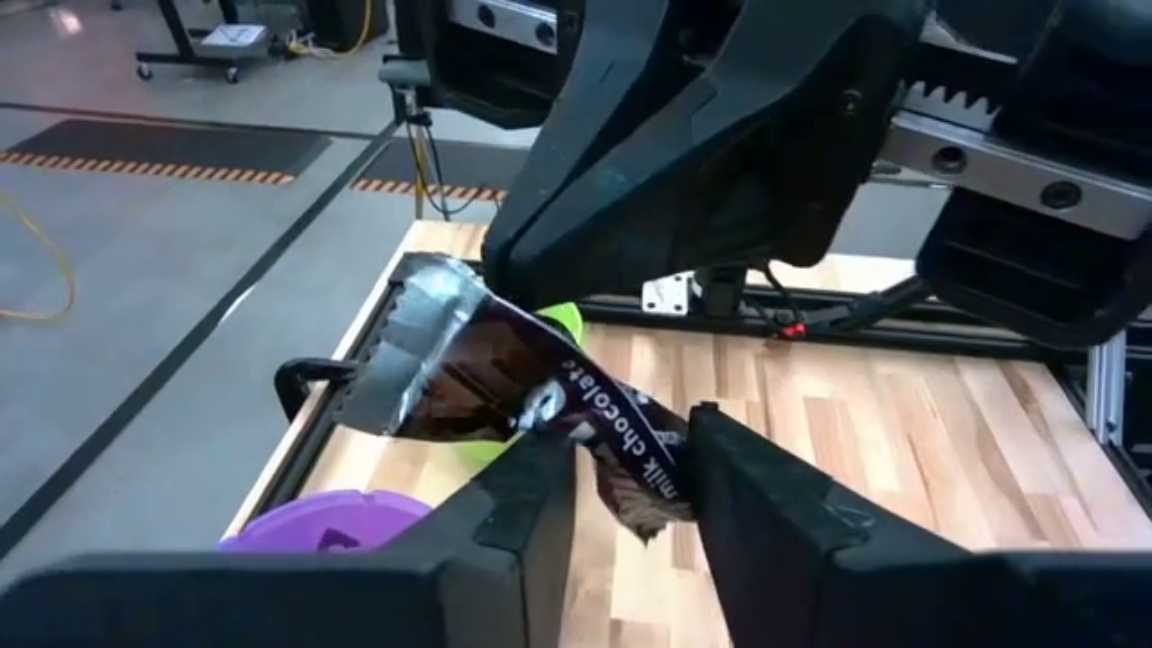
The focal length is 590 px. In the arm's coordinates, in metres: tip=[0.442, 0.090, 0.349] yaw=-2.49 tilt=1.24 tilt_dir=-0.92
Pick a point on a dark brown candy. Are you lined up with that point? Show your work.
Dark brown candy: pixel (539, 389)
Spot straight below the gripper: (635, 431)
Error right in the image ≈ -0.017 m
Error up in the image ≈ -0.004 m
Image right, in the arm's axes = (cos(yaw), sin(yaw)) = (cos(-2.49), sin(-2.49)) = (-0.795, -0.606)
Image up, in the arm's axes = (-sin(yaw), cos(yaw)) = (0.606, -0.795)
Move = error right · image right + error up · image up = -0.017 · (-0.795, -0.606) + (-0.004) · (0.606, -0.795) = (0.011, 0.013) m
Target = tip + move = (0.442, 0.090) + (0.011, 0.013) = (0.453, 0.103) m
Distance to move = √(0.011² + 0.013²) = 0.017 m
Lined up (within 0.02 m)? 0.017 < 0.02, so yes
